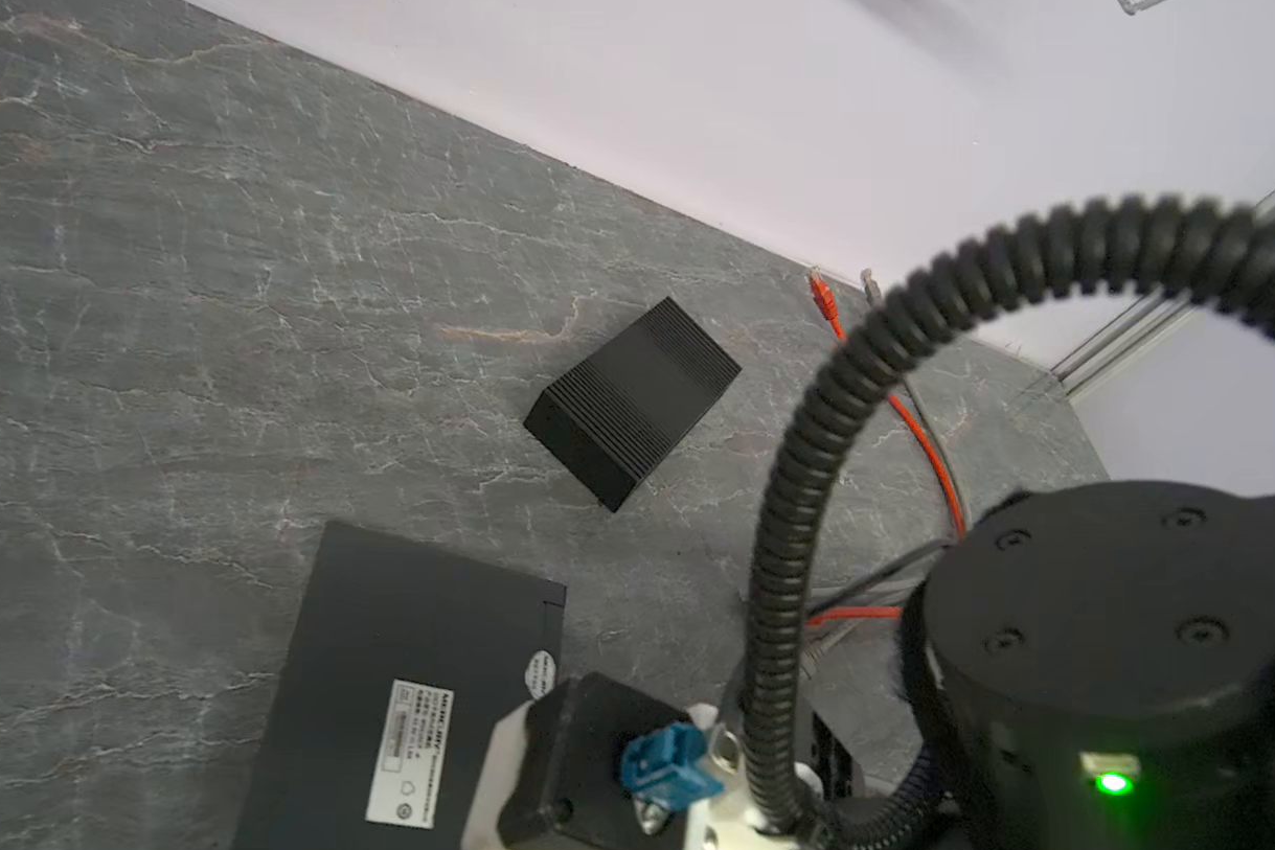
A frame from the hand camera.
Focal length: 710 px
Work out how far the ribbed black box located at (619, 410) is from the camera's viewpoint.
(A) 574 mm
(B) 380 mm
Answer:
(B)
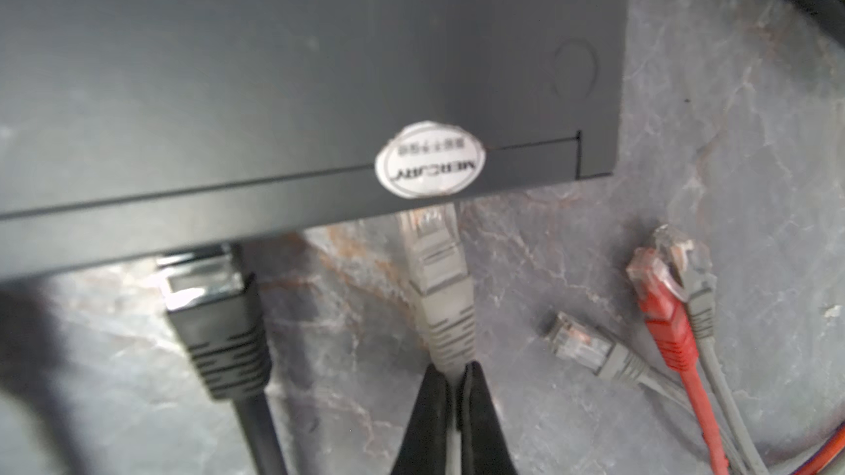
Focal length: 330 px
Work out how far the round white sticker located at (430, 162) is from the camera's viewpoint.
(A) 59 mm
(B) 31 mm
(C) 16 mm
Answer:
(A)
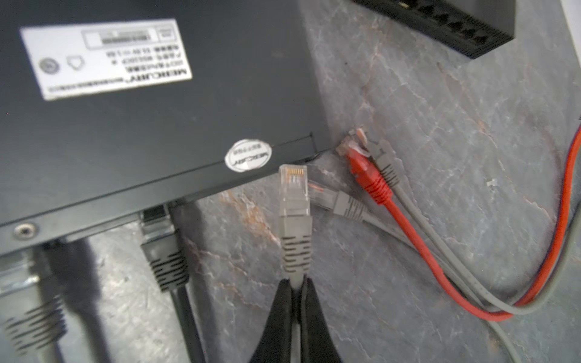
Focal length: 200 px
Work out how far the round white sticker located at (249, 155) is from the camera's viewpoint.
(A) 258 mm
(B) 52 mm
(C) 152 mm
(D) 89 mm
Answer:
(D)
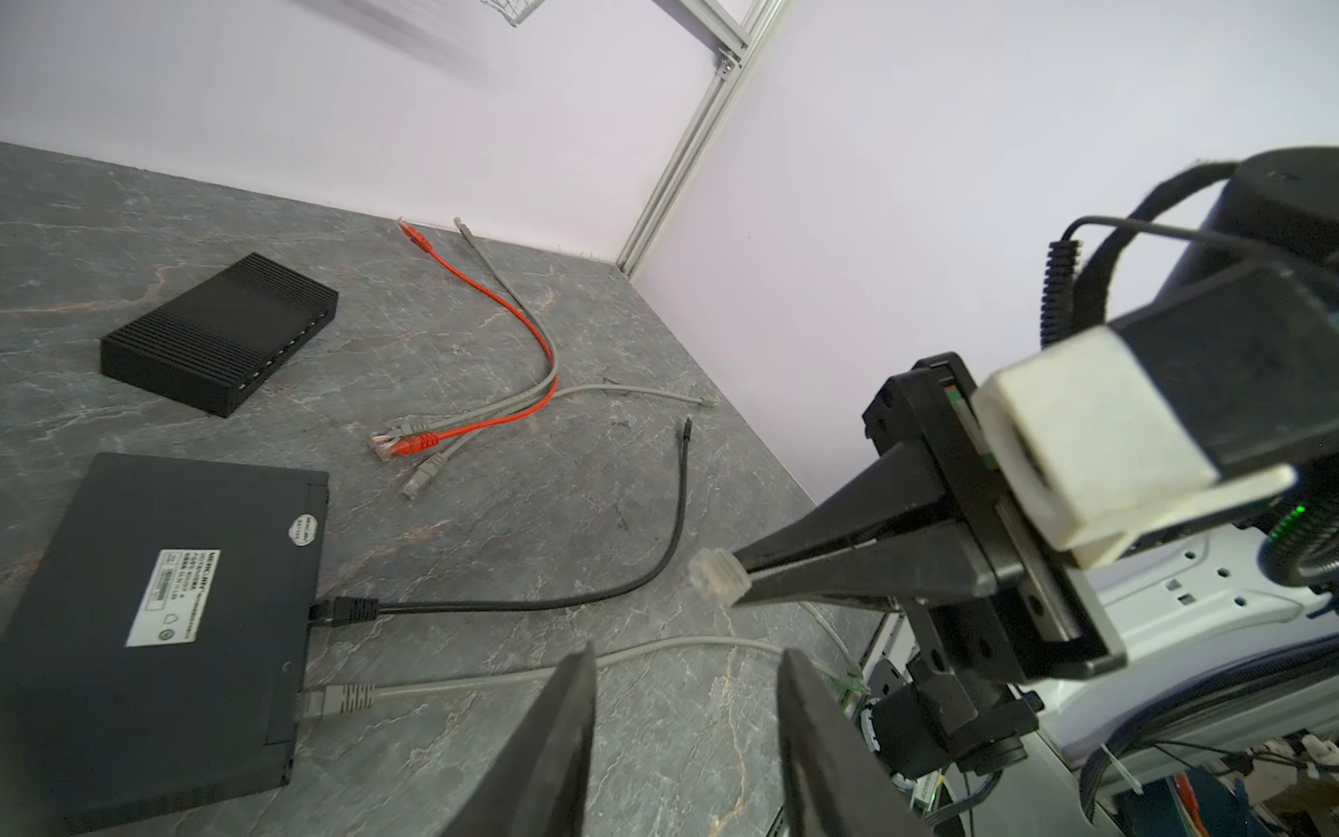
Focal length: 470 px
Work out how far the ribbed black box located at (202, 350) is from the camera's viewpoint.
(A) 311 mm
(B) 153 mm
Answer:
(A)
